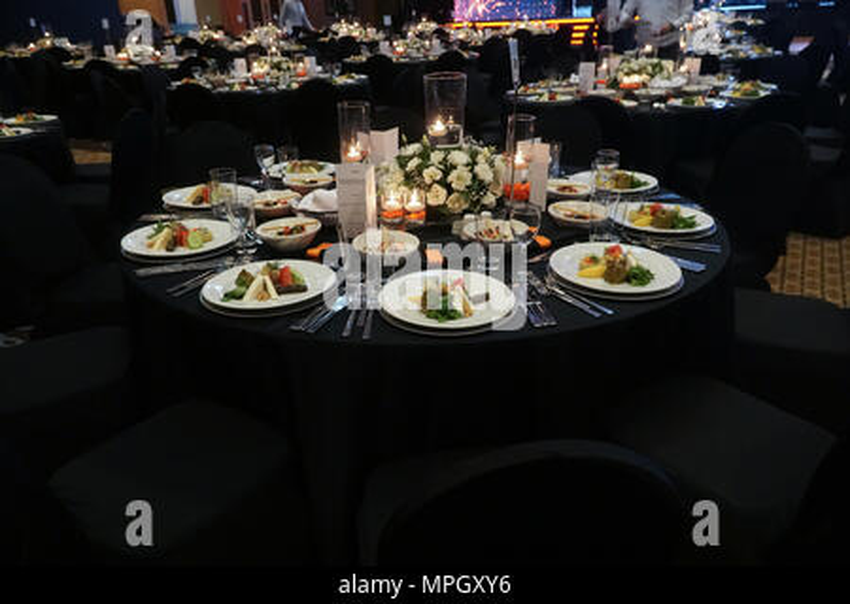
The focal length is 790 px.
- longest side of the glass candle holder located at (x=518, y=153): 0.22 meters
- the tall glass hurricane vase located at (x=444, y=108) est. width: 0.12 meters
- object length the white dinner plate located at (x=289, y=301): 0.28 meters
